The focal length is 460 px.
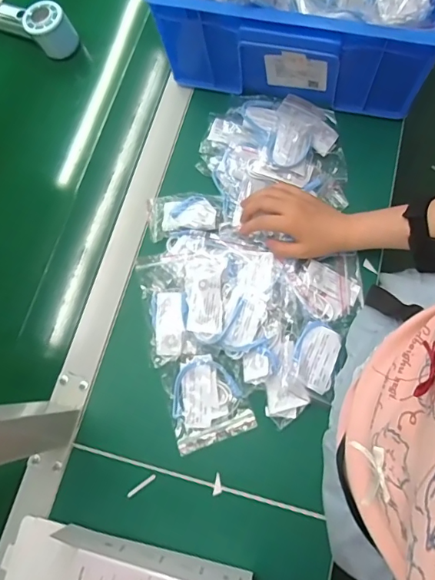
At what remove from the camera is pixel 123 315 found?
1.886 ft

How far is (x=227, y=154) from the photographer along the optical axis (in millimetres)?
567

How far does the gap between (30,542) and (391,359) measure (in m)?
0.423

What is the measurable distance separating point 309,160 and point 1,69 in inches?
24.23

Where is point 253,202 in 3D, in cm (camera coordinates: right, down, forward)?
(4.4, -10.9, 54.5)

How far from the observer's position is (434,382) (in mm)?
255

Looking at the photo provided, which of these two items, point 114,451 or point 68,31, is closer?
point 114,451

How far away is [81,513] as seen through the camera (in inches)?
21.39

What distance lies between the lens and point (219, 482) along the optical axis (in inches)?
20.86

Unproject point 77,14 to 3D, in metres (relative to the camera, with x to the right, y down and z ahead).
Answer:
(-0.222, -0.437, 0.683)

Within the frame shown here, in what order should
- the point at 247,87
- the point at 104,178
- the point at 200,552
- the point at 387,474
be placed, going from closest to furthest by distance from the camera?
the point at 387,474 → the point at 200,552 → the point at 247,87 → the point at 104,178

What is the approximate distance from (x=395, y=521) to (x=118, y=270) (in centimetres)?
39.7

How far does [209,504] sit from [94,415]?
0.159m

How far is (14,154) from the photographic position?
0.915 meters

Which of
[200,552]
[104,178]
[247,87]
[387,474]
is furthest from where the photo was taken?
[104,178]

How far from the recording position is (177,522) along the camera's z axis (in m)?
0.526

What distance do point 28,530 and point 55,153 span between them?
0.677 m

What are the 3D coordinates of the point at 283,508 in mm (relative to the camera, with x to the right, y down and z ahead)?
(72, 224, 518)

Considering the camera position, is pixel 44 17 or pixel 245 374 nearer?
pixel 245 374

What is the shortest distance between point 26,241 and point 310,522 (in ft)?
2.534

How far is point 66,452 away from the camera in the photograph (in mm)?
556

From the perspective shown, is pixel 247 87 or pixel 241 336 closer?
pixel 241 336

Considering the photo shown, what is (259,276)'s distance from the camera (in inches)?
21.12
